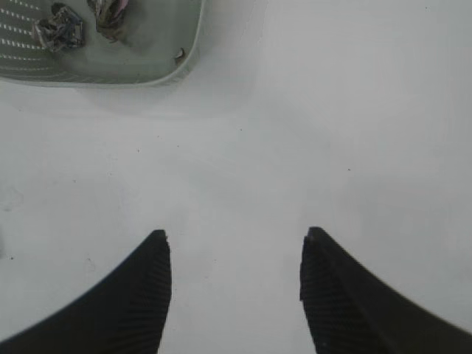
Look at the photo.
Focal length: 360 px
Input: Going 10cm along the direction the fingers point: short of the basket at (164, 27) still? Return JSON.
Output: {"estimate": true}
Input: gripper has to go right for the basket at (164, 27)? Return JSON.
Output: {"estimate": false}
